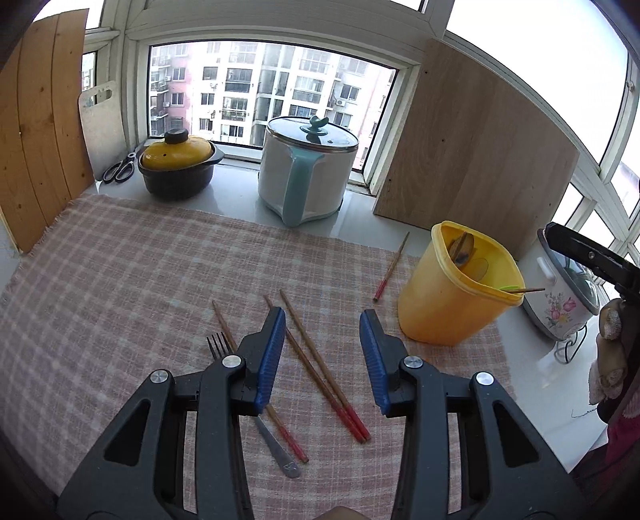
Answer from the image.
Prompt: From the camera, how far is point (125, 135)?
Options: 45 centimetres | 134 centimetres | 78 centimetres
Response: 45 centimetres

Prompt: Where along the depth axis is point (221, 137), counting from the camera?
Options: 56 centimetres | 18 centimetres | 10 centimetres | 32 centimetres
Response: 56 centimetres

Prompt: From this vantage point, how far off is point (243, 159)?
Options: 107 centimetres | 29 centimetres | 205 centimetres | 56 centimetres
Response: 56 centimetres

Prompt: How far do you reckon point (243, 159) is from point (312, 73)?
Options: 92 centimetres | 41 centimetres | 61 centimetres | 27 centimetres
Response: 27 centimetres

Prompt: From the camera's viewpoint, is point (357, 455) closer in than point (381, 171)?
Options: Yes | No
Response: Yes

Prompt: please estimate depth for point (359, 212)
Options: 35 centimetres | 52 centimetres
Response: 52 centimetres

